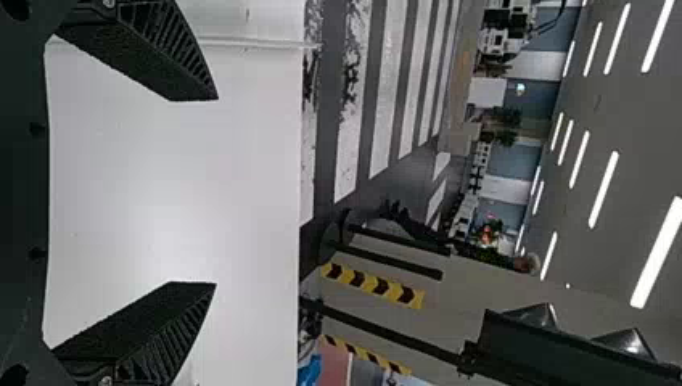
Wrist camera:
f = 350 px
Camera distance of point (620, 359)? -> Roughly 138.6 cm.
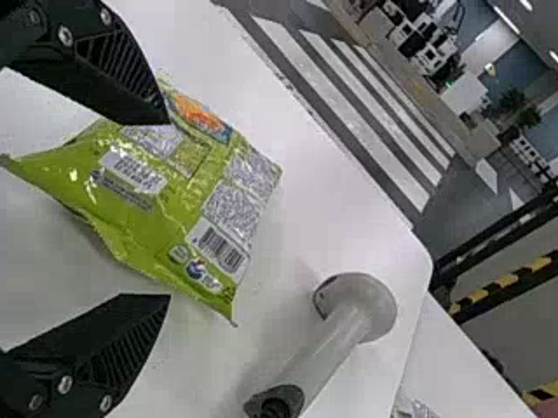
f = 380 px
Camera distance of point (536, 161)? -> Roughly 1233.5 cm.
